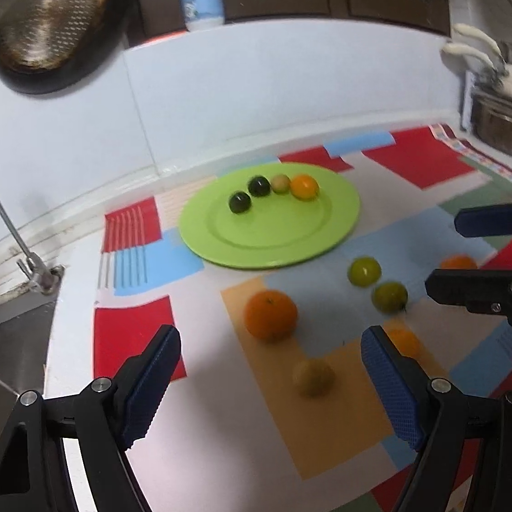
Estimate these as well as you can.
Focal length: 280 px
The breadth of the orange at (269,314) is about 4.0 centimeters.
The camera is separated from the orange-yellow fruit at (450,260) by 20.9 centimeters.
